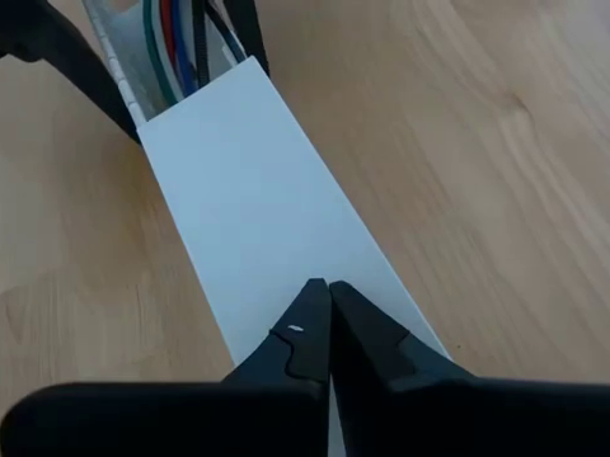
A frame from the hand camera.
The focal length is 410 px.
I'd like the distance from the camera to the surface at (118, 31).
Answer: Approximately 154 mm.
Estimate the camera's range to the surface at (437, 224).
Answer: Approximately 139 mm.
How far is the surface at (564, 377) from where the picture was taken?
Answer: Approximately 123 mm.
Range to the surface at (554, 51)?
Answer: Approximately 144 mm.
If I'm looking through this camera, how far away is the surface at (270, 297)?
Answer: Approximately 110 mm.
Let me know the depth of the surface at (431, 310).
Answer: Approximately 133 mm.
